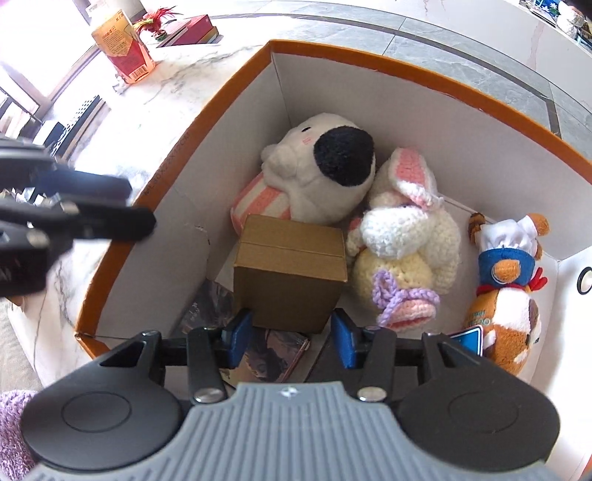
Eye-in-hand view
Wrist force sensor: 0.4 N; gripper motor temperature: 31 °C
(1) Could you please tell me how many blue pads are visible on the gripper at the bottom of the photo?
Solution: There are two blue pads.
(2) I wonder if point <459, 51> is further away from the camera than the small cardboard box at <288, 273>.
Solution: yep
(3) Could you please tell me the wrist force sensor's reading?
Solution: It reads 0.4 N.
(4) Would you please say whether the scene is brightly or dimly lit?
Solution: The scene is brightly lit.
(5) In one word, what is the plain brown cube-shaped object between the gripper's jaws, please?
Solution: Box
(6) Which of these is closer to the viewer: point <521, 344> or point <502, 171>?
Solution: point <521, 344>
